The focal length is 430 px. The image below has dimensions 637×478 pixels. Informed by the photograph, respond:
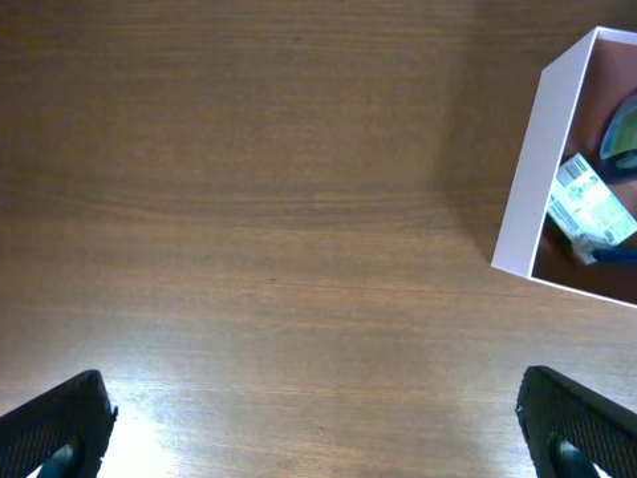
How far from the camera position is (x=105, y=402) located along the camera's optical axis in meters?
0.094

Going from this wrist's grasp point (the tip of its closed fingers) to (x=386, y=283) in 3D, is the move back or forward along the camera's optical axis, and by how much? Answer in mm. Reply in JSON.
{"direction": "forward", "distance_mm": 331}

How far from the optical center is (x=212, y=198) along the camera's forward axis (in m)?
0.442

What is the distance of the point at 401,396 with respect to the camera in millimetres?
428

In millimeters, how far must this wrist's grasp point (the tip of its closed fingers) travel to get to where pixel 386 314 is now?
341

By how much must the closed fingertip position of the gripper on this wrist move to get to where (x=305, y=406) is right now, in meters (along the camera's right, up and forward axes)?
(-0.012, -0.138, 0.344)

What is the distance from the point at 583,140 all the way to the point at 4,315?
24.67 inches

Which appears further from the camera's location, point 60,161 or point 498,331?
point 60,161

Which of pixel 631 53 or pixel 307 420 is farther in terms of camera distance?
pixel 307 420

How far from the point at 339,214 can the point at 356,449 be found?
23.9 centimetres

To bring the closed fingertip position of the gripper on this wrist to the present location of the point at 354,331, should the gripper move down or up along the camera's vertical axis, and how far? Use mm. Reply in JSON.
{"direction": "down", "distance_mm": 58}

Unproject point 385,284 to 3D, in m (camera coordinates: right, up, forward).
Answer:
(0.066, -0.045, 0.426)

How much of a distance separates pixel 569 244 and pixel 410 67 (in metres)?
0.228

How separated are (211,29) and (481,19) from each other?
0.870 ft

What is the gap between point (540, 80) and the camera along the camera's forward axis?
40.3 centimetres

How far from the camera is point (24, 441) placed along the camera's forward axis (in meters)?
0.068

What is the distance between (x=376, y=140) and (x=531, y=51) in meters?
0.167

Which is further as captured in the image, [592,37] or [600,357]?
[600,357]

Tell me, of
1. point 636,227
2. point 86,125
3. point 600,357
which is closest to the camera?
point 636,227

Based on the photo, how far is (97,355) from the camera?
463mm

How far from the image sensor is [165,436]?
45.7 centimetres

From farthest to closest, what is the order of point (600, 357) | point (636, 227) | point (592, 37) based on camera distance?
point (600, 357)
point (636, 227)
point (592, 37)

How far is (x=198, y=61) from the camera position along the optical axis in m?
0.440

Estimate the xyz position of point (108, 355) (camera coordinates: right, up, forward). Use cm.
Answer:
(-22.6, -12.5, 46.1)

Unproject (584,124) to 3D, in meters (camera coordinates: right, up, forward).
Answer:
(0.251, 0.108, 0.401)

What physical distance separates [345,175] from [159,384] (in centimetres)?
29.3

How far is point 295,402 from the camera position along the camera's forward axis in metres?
0.440
